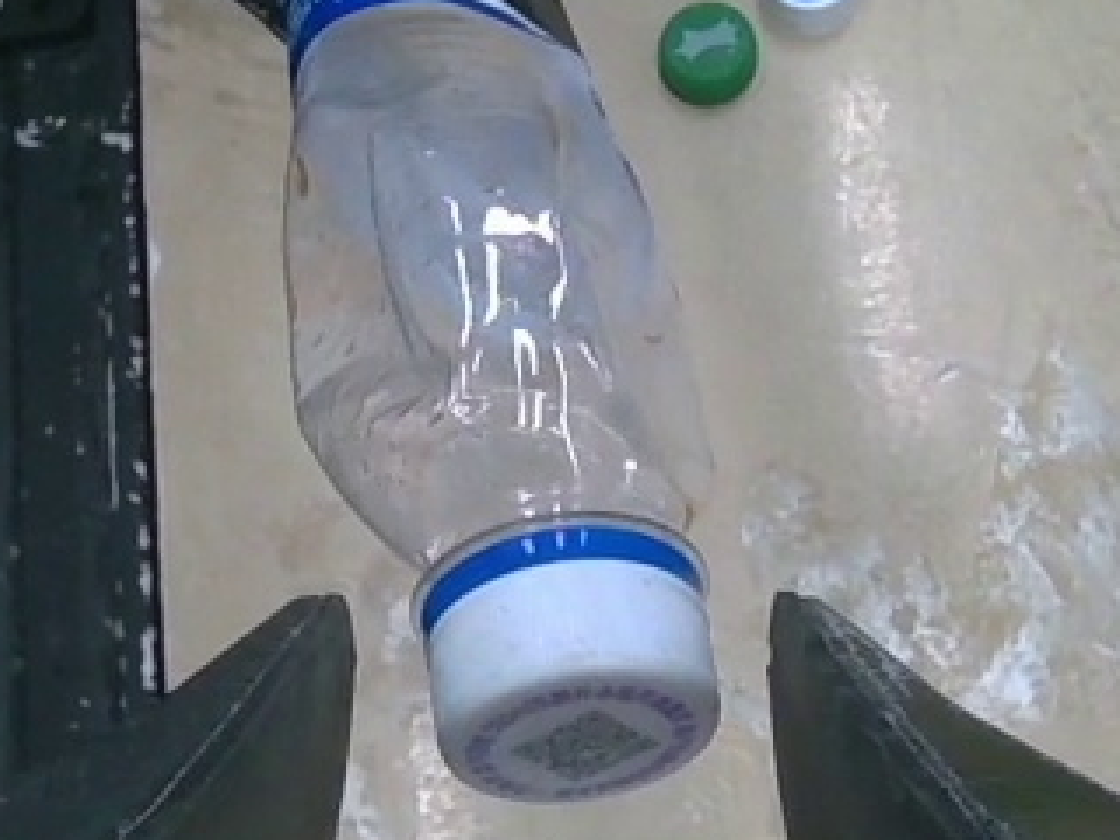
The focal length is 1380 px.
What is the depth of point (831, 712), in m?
0.112
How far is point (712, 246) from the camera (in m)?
0.410
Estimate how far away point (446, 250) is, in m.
0.151
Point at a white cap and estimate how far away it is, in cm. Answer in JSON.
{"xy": [568, 649], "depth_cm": 13.0}
